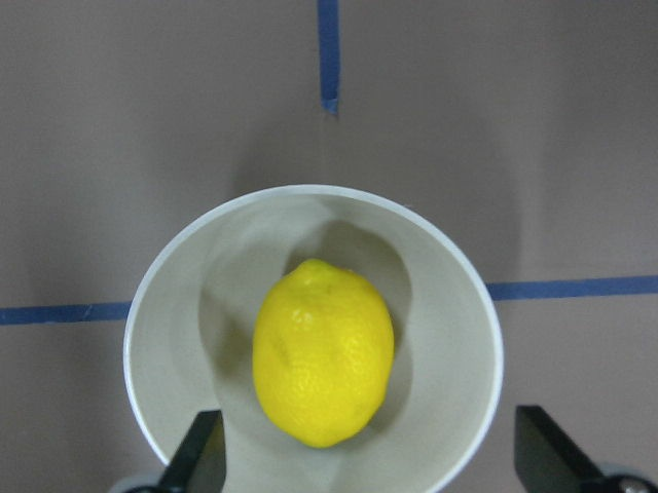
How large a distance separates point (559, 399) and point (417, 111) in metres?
0.179

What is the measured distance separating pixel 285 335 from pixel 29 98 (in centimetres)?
17.4

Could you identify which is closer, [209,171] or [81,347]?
[209,171]

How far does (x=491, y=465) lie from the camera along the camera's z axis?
28.0 cm

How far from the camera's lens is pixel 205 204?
0.808 ft

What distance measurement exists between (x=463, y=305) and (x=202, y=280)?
0.120m

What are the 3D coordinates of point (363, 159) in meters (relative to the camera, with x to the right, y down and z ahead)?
(0.014, -0.042, 0.239)

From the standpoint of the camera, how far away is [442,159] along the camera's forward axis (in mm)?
238

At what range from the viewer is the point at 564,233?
0.806ft

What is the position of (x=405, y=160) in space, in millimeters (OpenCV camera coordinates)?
(35, -42, 239)

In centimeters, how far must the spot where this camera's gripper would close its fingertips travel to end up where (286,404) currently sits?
6.1

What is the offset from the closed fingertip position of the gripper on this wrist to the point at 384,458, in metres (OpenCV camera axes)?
(0.013, 0.046, 0.074)

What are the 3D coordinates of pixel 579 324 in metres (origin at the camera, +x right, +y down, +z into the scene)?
(0.132, 0.044, 0.257)

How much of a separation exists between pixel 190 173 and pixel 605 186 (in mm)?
210

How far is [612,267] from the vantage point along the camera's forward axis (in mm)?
250

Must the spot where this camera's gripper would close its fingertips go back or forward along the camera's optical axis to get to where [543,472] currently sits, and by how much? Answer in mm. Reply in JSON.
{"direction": "back", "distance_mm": 34}

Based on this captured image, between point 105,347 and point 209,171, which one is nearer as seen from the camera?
point 209,171

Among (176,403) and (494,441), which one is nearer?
(176,403)

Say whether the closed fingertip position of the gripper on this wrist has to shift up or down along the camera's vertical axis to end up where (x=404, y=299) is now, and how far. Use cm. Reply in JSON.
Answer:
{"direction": "up", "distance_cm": 3.0}

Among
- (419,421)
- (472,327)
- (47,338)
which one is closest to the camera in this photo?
(472,327)

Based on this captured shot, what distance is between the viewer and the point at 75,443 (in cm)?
28.1

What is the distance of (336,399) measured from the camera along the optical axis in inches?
8.16

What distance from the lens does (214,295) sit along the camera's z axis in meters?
0.238

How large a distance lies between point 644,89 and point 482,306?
0.466 feet

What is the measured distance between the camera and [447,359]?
0.225 meters

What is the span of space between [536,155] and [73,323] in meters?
0.262

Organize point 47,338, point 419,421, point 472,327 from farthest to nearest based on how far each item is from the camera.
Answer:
point 47,338, point 419,421, point 472,327
